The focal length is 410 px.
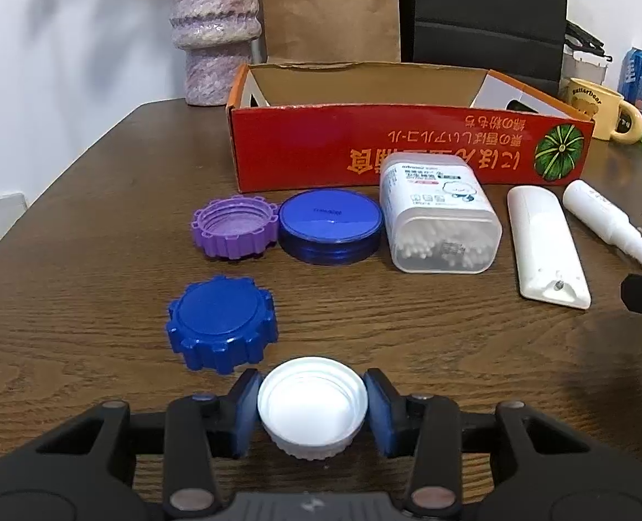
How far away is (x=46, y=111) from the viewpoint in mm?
644

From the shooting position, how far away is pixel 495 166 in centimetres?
33.3

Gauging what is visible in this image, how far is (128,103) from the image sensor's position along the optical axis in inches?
25.94

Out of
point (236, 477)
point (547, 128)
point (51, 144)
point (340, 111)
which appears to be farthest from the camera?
point (51, 144)

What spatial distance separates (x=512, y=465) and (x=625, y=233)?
0.27m

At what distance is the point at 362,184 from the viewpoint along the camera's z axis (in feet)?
1.09

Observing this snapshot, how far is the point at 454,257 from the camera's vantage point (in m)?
0.23

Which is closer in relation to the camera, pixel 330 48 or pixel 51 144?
pixel 330 48

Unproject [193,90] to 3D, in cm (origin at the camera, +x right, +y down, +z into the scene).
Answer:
(-18.8, -25.6, 56.1)

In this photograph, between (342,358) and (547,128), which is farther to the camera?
(547,128)

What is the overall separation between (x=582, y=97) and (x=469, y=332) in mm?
531

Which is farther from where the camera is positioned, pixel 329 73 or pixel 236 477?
pixel 329 73

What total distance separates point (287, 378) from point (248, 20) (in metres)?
0.54

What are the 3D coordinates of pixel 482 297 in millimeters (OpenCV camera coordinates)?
(92, 21, 222)

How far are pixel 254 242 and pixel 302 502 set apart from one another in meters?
0.19

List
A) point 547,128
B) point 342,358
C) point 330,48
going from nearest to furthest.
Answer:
point 342,358 < point 547,128 < point 330,48

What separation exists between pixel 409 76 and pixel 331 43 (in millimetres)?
146

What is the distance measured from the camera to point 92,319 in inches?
8.15

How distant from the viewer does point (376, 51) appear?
0.56m

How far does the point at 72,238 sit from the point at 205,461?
0.28 metres

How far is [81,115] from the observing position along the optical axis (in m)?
0.66

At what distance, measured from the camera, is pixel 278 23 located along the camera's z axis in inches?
21.95

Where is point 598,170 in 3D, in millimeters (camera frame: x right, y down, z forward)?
(330, -110, 405)
